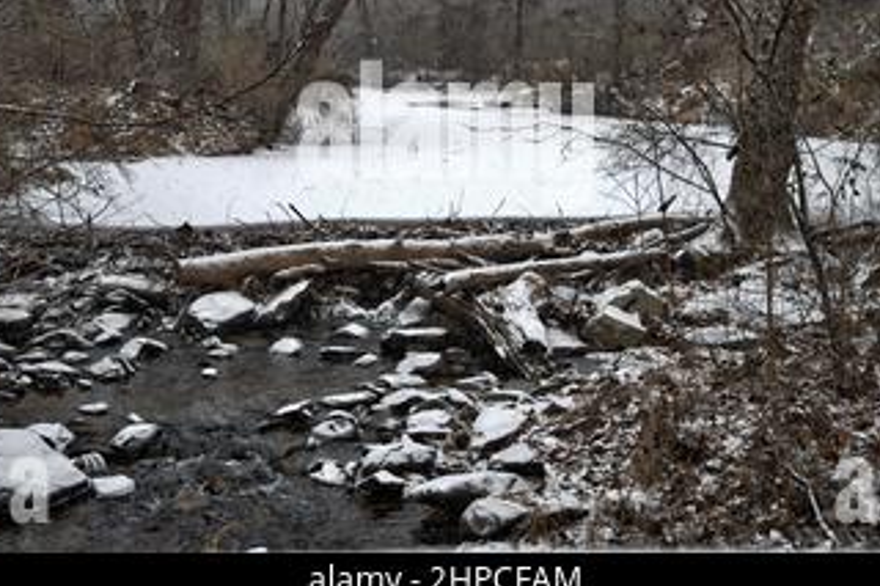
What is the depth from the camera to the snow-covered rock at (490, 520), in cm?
443.4
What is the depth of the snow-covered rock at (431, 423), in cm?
560.9
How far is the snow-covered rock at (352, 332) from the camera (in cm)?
754.3
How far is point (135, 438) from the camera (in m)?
5.438
